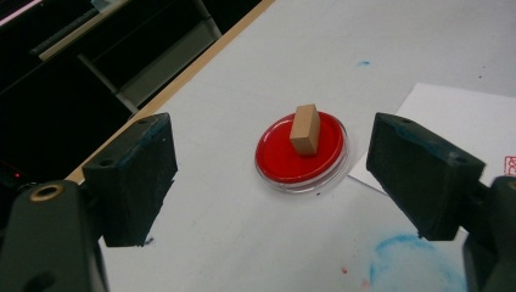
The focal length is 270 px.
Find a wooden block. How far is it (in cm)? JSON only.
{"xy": [304, 129], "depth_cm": 19.7}
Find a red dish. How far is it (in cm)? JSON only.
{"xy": [276, 158], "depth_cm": 22.3}
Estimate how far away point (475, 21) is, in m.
0.246
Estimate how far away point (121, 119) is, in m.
1.617
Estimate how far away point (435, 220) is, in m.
0.075
